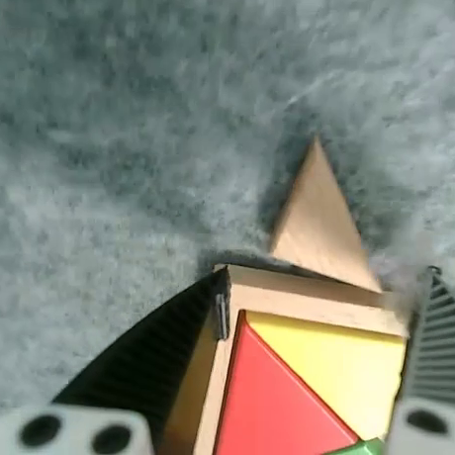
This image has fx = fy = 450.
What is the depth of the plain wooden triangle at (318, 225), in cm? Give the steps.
True size ≈ 2.5 cm
Endpoints: (270, 246), (349, 213)
Size in the image = √((349 - 270)² + (246 - 213)²) = 86 px
Distance = focal length · true size / size in the image = 450 · 2.5 / 86 = 13.1 cm
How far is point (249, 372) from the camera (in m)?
0.149
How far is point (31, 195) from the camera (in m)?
0.134
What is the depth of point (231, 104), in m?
0.120
